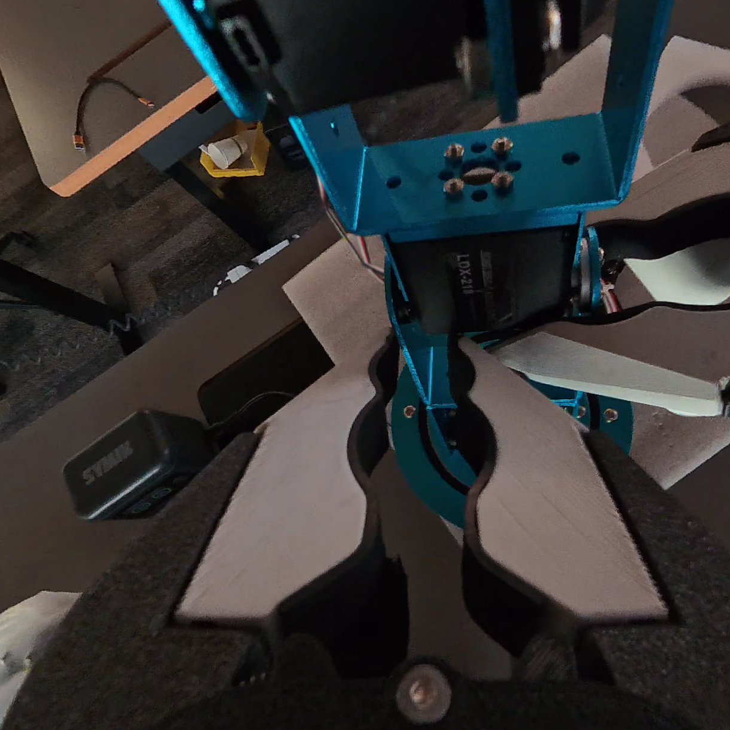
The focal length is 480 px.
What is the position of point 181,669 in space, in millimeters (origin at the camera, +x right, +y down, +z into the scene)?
(-21, 36, 60)

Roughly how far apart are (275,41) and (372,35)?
1.1 cm

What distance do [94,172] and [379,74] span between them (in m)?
1.065

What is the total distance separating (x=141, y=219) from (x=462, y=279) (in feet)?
7.160

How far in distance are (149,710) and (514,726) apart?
1.58 inches

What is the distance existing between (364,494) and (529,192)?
0.066 meters

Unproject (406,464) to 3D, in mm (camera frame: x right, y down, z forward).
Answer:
(18, 41, 193)

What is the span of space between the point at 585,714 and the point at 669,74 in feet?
1.339

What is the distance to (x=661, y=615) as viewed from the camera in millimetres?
57

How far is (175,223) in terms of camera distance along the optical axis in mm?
1980

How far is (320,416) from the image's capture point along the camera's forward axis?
10.0 cm

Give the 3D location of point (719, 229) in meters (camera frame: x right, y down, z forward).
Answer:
(0.096, -0.036, 0.119)

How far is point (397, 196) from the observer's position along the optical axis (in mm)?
102

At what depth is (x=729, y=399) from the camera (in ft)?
0.305

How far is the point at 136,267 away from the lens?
1983mm

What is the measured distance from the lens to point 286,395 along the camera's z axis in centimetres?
37.1

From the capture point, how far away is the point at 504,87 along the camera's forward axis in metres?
0.060

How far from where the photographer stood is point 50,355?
2.007m
